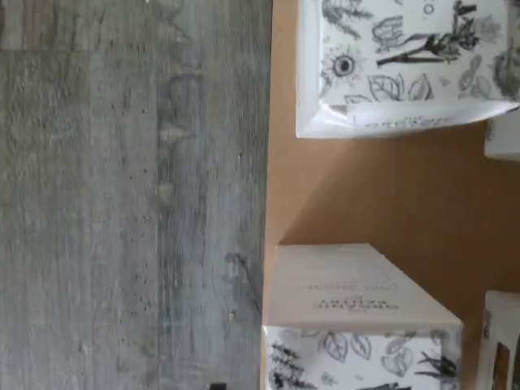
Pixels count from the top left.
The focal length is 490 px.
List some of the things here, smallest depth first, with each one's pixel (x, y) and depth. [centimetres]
white floral box: [366, 67], 14.9 cm
white floral package: [297, 359], 15.5 cm
white floral box: [339, 317], 16.3 cm
white box: [502, 141], 30.3 cm
white box: [499, 362], 30.6 cm

